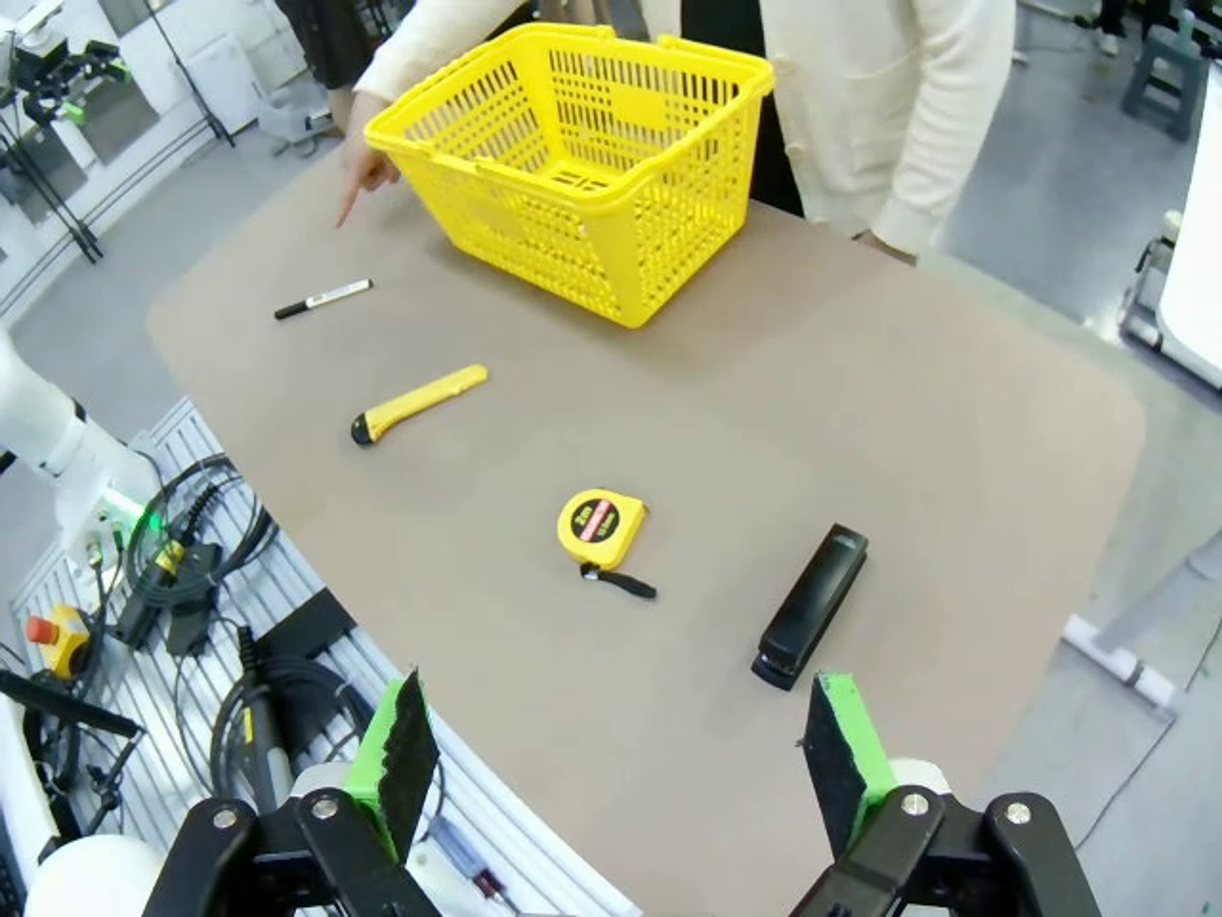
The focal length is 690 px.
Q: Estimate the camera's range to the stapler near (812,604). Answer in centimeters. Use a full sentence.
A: The z-distance from the camera to the stapler near (812,604) is 44.3 cm.
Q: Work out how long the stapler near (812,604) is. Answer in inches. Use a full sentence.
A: The object referred to as the stapler near (812,604) is roughly 4.7 in long.
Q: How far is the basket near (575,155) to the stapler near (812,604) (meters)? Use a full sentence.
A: Measured in 3D, the distance from the basket near (575,155) to the stapler near (812,604) is 0.622 m.
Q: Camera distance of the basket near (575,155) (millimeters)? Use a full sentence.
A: From the viewpoint of this photo, the basket near (575,155) is 795 mm away.
